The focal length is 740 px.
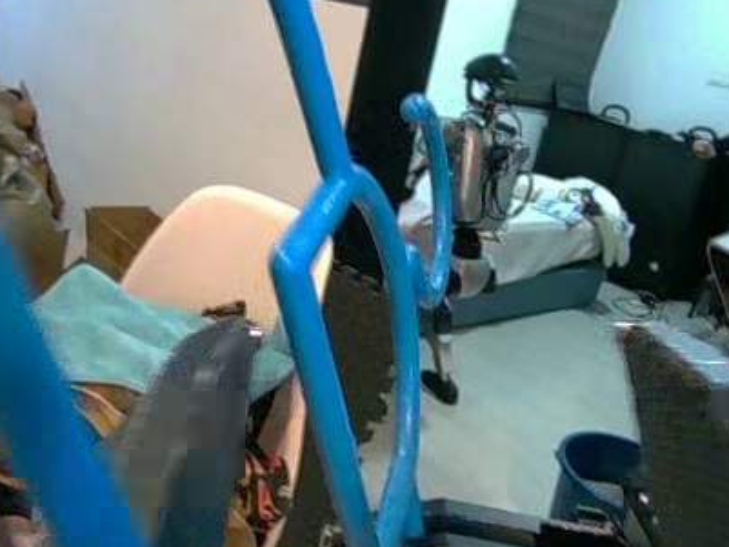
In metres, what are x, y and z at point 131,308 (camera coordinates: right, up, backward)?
(-0.256, -0.037, -0.835)

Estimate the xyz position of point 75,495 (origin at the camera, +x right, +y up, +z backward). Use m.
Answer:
(-0.022, -0.017, -0.059)

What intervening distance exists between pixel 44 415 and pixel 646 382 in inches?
2.89

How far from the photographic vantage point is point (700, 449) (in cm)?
8.3

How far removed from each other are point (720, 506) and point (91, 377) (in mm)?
713

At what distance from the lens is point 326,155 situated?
0.344 feet

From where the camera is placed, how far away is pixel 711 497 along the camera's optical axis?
0.080 meters

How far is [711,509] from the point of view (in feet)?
0.263

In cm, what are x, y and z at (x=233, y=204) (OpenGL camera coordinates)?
(-16.3, 8.8, -94.2)

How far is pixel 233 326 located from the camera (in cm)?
9.8

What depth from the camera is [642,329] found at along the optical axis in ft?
0.324

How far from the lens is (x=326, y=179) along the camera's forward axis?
105 millimetres

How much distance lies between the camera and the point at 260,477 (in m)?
0.806

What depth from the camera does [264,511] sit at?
0.795m
